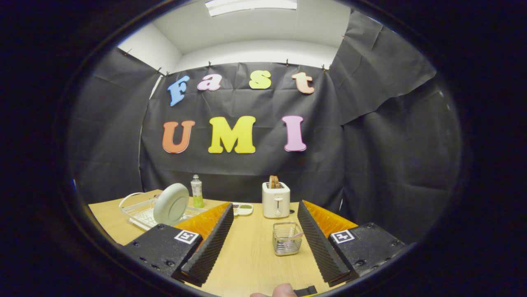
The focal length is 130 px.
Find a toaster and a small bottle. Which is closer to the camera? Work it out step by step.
Toaster: at (275, 196), depth ≈ 54.9 cm
Small bottle: at (196, 182), depth ≈ 61.4 cm
Comparison: 54.9 < 61.4
Answer: toaster
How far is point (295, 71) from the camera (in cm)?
100.2
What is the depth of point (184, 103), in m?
0.891
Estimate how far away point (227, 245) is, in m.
0.296
